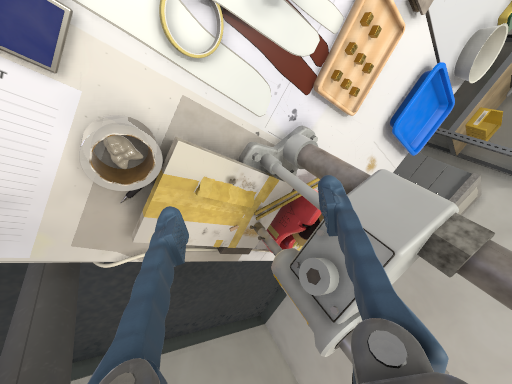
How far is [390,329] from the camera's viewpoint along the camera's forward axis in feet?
0.204

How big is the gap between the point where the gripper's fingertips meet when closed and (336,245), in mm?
188

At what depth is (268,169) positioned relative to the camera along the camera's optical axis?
0.450 meters

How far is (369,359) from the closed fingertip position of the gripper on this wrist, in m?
0.128

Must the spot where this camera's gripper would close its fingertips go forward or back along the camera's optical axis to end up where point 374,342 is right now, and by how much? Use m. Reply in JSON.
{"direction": "back", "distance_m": 0.117}

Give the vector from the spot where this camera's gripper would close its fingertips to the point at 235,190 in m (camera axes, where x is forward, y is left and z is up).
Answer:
(0.259, 0.037, 0.017)

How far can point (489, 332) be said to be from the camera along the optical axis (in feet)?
5.031

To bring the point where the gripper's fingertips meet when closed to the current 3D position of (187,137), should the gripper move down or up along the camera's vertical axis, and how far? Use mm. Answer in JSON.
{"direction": "up", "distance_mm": 112}

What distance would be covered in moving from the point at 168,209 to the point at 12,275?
153.5 cm

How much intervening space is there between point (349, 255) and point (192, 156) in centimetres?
30.3

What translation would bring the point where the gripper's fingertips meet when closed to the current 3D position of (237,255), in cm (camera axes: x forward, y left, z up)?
(48.3, 5.2, -18.1)

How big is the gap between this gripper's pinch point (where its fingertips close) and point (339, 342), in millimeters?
250

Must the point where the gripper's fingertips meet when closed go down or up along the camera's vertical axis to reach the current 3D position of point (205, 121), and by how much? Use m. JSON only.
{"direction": "up", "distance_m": 0.142}

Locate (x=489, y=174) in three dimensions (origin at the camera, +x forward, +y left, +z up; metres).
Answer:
(1.699, -1.839, 0.138)

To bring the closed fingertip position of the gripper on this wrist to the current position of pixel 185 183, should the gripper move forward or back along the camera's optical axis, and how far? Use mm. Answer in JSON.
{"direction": "forward", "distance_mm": 194}

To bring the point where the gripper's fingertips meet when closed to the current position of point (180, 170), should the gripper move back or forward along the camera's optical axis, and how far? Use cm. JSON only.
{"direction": "forward", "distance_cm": 17.7}

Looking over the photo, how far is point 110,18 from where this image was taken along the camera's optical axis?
0.264 meters

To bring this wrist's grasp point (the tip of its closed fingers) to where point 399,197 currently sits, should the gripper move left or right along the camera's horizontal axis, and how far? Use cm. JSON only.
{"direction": "right", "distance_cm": 20.2}

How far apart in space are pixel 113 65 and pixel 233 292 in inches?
92.30

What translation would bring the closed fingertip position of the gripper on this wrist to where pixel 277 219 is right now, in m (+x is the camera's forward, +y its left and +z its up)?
(0.457, -0.067, -0.067)
